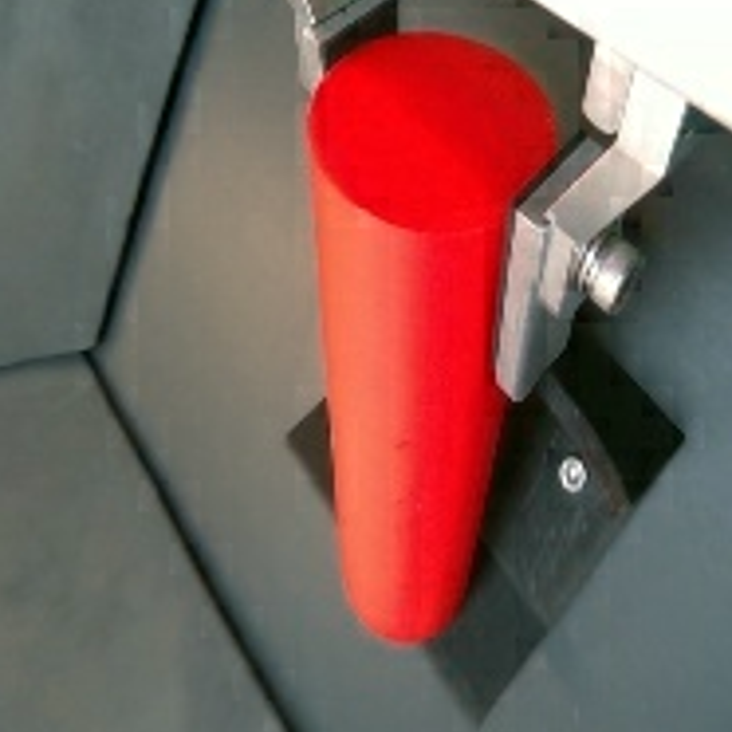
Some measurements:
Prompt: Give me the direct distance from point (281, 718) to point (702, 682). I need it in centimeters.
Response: approximately 22.3 cm

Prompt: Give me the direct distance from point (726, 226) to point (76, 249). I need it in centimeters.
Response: approximately 35.5 cm

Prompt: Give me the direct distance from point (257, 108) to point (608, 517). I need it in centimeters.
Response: approximately 22.5 cm

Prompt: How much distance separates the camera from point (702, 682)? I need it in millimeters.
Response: approximately 208 mm

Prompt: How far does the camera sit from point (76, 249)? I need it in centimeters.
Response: approximately 39.0 cm

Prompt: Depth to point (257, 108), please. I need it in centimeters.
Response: approximately 32.0 cm

